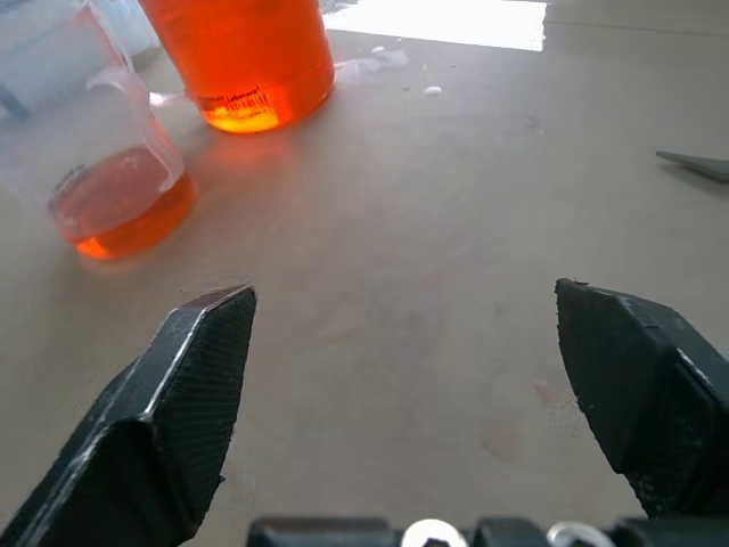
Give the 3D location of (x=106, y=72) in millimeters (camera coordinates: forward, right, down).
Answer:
(176, -99, -80)

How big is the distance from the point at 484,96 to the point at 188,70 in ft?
0.50

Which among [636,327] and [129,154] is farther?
[129,154]

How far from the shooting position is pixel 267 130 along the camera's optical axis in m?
0.25

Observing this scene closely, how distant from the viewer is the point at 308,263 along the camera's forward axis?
185 millimetres

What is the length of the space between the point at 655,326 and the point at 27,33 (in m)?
0.20

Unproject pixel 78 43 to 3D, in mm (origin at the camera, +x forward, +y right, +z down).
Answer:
(167, -104, -86)

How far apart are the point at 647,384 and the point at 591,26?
0.856ft

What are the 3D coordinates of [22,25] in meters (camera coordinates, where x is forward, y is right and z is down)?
(0.151, -0.113, -0.084)

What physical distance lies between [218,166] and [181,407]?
0.654 feet

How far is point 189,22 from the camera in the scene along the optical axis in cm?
20.7

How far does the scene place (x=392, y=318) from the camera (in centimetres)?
16.1

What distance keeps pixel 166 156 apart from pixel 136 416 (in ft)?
0.57

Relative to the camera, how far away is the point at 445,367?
0.14 metres

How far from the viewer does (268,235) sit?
0.20 meters

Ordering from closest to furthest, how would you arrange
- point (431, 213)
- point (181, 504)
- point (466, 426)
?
1. point (181, 504)
2. point (466, 426)
3. point (431, 213)

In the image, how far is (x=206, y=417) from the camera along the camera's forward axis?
0.07 m

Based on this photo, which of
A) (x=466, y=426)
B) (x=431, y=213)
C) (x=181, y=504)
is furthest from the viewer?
(x=431, y=213)

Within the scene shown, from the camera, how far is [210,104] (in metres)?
0.24

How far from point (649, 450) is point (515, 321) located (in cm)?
8.4

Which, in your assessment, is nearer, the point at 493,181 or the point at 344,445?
the point at 344,445

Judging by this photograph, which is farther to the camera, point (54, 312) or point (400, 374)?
point (54, 312)

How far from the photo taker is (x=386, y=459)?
12.9cm
